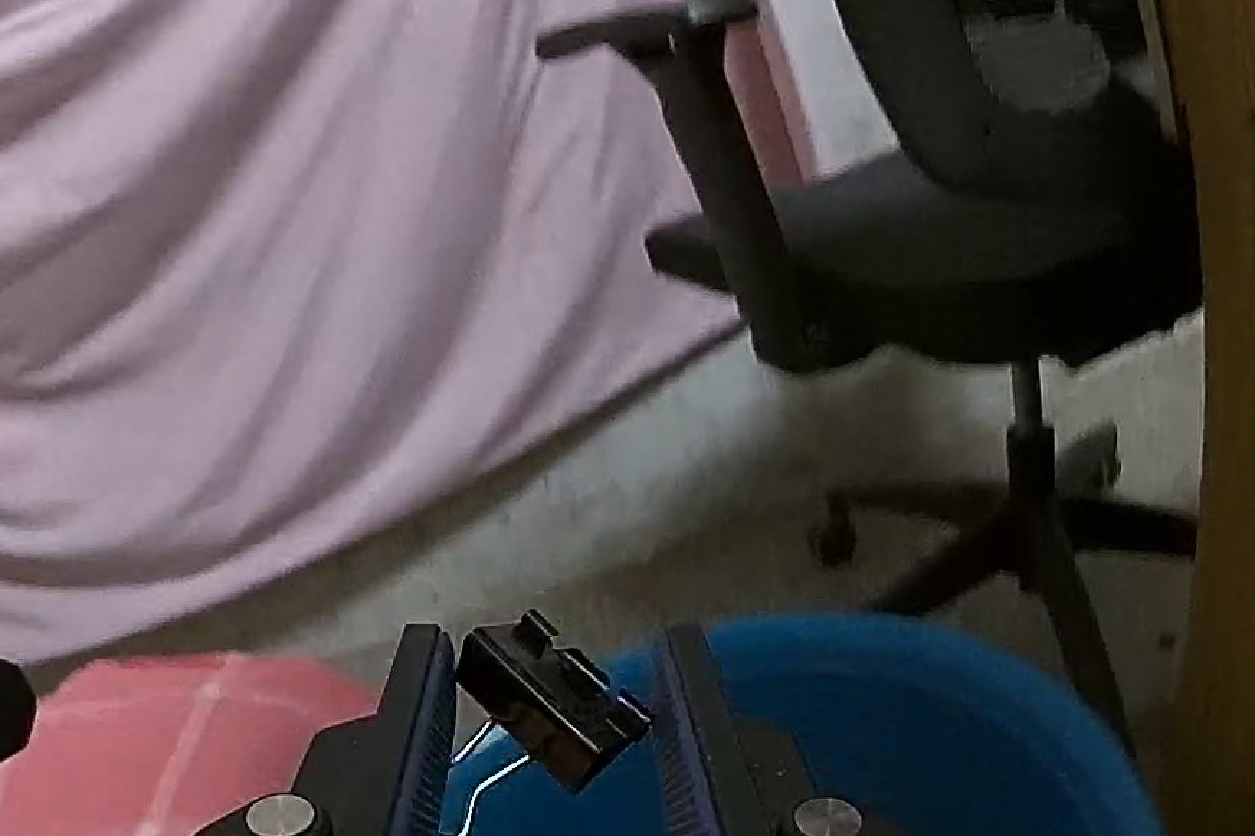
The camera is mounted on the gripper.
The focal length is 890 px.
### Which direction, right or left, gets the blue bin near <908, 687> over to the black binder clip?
Left.

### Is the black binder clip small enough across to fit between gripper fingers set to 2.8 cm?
Yes.

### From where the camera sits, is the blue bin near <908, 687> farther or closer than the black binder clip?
Farther.

